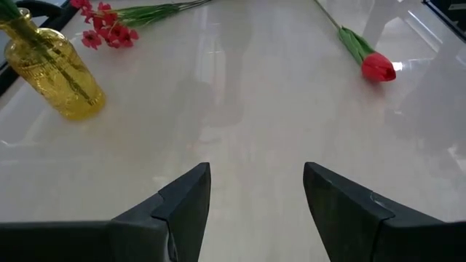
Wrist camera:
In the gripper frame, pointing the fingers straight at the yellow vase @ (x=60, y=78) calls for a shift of 8.6 inches to the left and 0.8 inches up.
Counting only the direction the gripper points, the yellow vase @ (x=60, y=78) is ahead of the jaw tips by 7.3 inches.
